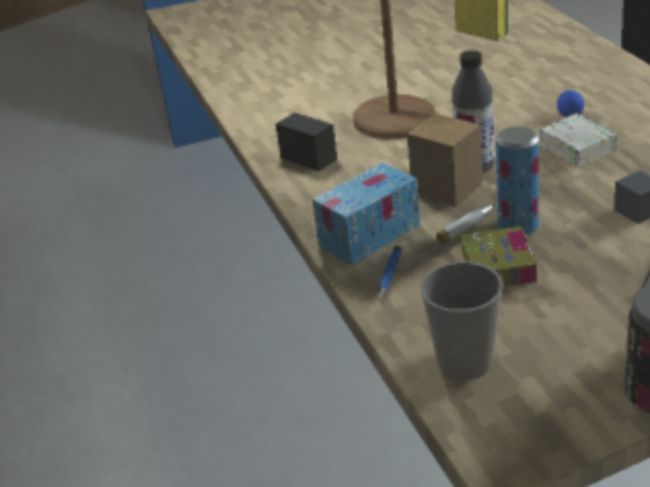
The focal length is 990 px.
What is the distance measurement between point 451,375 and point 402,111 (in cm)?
58.7

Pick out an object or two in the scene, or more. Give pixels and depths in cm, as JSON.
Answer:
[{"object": "box", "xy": [367, 212], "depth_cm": 119.6}]

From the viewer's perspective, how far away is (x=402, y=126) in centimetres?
146.9

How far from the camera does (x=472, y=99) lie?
1.295 metres

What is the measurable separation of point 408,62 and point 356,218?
58.3cm

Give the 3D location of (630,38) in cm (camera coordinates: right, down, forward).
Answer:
(88.3, -59.8, 276.1)

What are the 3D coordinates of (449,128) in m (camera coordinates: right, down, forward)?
(0.162, -0.151, 1.285)

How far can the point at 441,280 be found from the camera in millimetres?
1028

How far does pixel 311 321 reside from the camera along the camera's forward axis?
2559 millimetres

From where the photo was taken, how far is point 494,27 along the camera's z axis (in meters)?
1.303

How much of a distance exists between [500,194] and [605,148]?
24.8 centimetres

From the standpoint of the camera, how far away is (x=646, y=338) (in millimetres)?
898

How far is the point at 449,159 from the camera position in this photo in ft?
4.133

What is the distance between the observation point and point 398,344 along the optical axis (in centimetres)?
108.6
